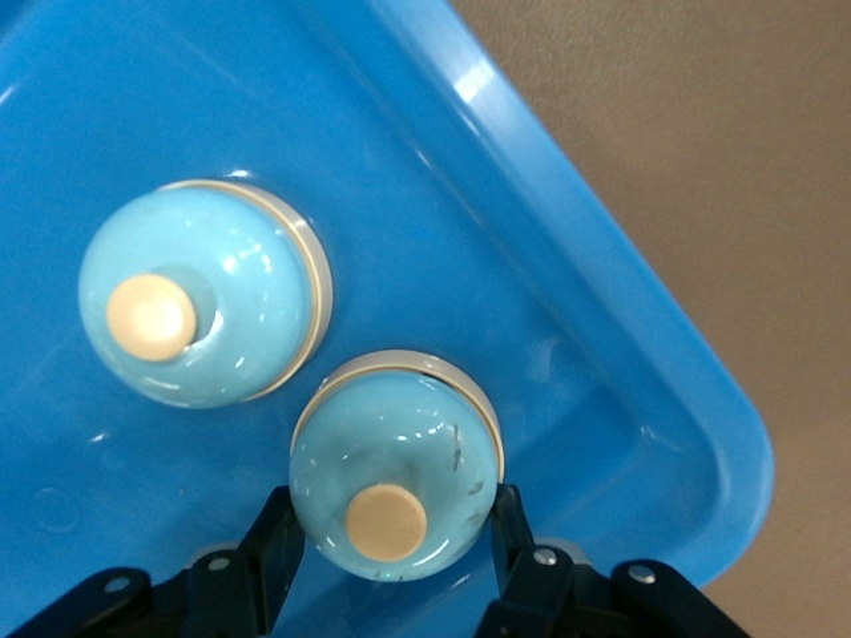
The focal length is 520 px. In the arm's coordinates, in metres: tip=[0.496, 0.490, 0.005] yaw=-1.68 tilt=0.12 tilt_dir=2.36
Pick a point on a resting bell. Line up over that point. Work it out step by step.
Resting bell: at (200, 314)
Spot straight below the gripper: (394, 508)
Offset right in the picture ≈ -0.047 m
Offset up in the picture ≈ 0.067 m
Picture right, in the arm's axes = (cos(yaw), sin(yaw)) = (cos(-1.68), sin(-1.68)) = (-0.109, -0.994)
Picture up, in the arm's axes = (-sin(yaw), cos(yaw)) = (0.994, -0.109)
Move = offset right * picture right + offset up * picture up = -0.047 * (-0.109, -0.994) + 0.067 * (0.994, -0.109) = (0.072, 0.039) m
Target = tip + move = (0.496, 0.490) + (0.072, 0.039) = (0.568, 0.529) m
Distance to move = sqrt(0.072^2 + 0.039^2) = 0.082 m
Lined up before the move (within 0.02 m)? 0.082 >= 0.02, so no
